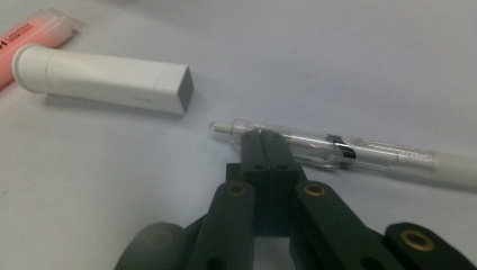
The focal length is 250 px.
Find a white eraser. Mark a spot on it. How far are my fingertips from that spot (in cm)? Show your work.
Where the fingertips would meet: at (257, 148), depth ≈ 11.2 cm
White eraser: at (134, 82), depth ≈ 11.6 cm
Forward = object depth - fingertip depth = 11.6 - 11.2 = 0.4 cm
Right of the fingertips ≈ -5.8 cm
Down from the fingertips ≈ -3.1 cm
Straight-line distance = √(forward² + right² + down²) = √(0.4² + (-5.8)² + (-3.1)²) = 6.6 cm
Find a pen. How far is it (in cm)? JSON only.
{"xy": [322, 150], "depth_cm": 10.2}
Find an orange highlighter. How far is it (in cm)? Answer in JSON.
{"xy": [46, 29], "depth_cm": 15.2}
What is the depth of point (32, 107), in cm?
13.9
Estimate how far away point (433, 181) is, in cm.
10.6
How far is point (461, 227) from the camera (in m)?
0.10
